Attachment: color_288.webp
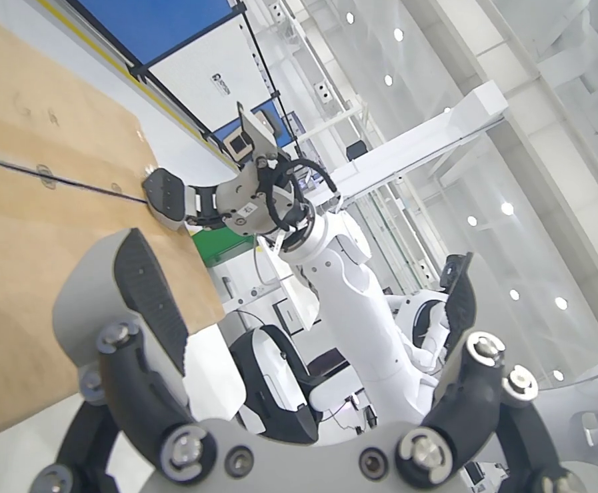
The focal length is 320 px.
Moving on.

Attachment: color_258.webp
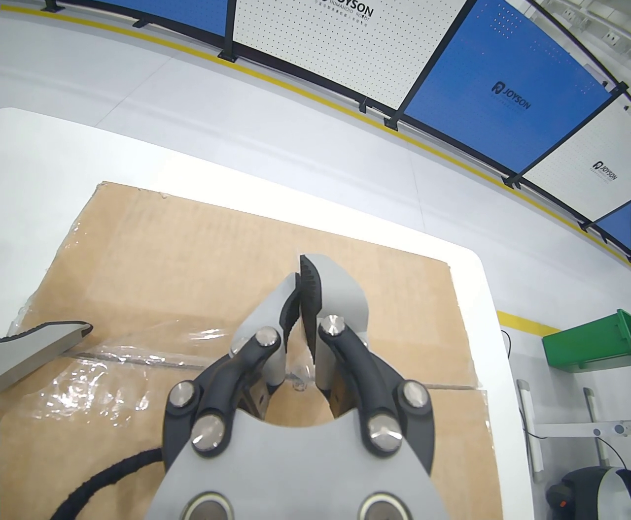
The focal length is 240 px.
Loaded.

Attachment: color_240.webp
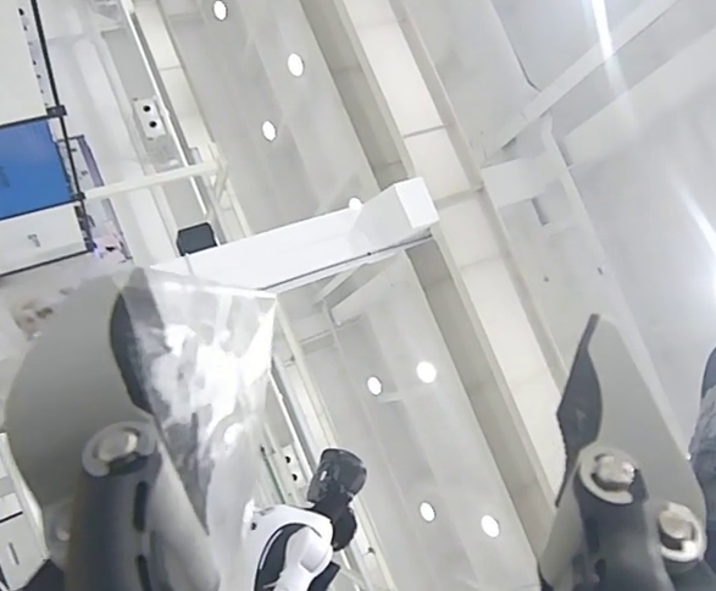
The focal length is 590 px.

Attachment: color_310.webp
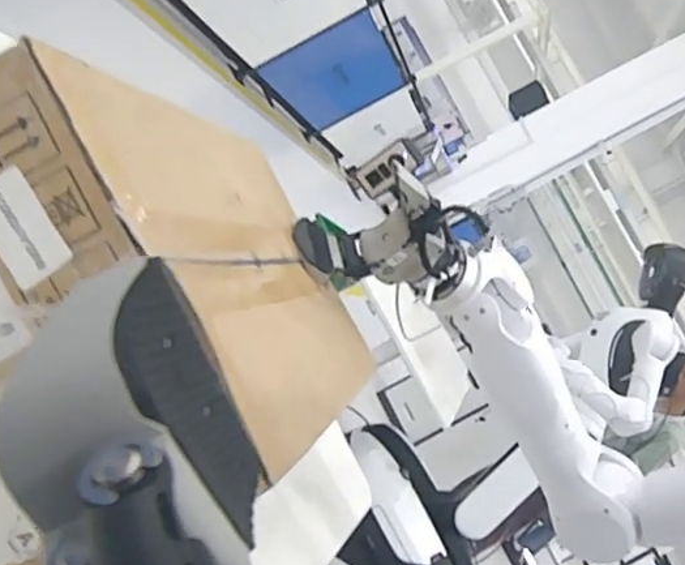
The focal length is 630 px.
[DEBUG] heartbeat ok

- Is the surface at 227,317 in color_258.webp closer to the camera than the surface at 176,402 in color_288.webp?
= no
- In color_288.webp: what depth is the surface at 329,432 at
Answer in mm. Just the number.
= 3192
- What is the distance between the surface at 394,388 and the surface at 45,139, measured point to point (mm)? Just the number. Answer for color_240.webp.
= 4995
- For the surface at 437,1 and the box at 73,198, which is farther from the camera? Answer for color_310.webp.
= surface at 437,1
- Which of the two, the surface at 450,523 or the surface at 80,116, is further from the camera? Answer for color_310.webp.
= surface at 450,523
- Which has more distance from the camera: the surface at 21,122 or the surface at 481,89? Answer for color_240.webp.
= surface at 481,89
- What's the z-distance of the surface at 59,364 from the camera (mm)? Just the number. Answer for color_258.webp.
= 117
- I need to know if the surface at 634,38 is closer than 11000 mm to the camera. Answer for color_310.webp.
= yes
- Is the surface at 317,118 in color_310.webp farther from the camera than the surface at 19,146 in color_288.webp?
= yes
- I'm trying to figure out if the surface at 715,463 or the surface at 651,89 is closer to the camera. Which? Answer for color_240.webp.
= surface at 715,463
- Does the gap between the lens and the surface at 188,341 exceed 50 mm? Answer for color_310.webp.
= yes
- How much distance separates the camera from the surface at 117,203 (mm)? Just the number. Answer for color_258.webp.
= 165
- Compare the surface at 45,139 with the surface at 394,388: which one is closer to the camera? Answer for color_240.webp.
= surface at 45,139
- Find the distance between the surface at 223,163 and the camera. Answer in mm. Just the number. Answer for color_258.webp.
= 1267
